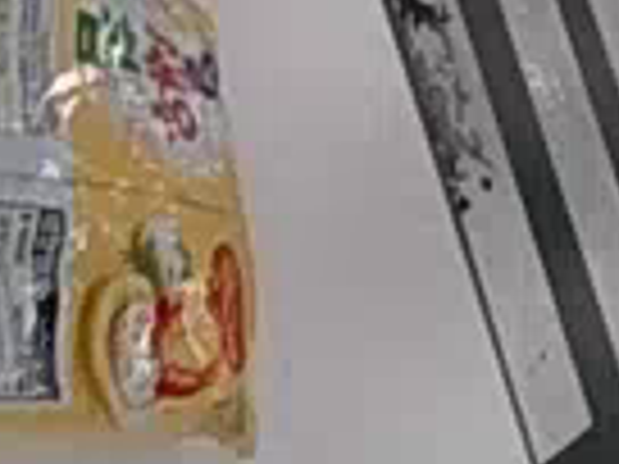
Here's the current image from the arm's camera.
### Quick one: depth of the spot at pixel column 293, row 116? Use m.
0.528 metres

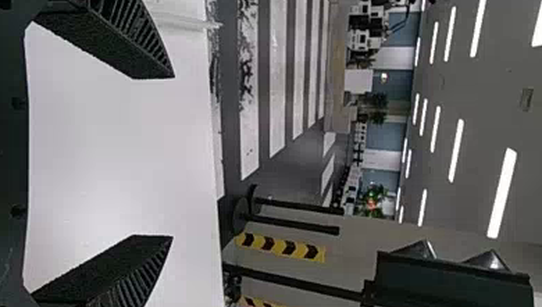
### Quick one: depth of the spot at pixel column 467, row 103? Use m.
5.402 metres

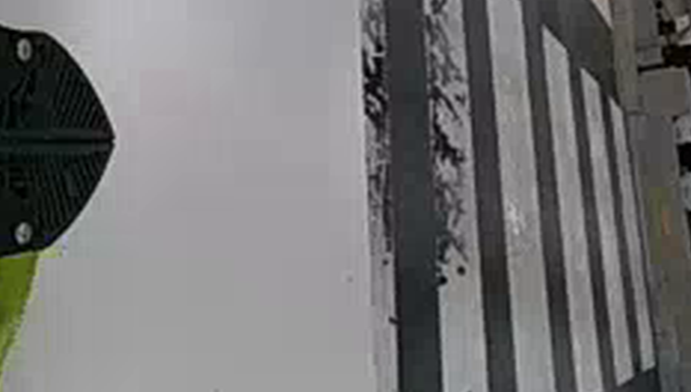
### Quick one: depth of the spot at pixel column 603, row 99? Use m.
5.364 metres

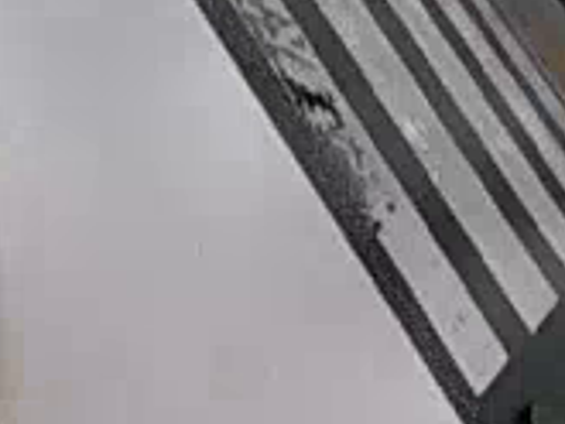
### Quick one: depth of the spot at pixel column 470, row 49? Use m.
4.896 metres

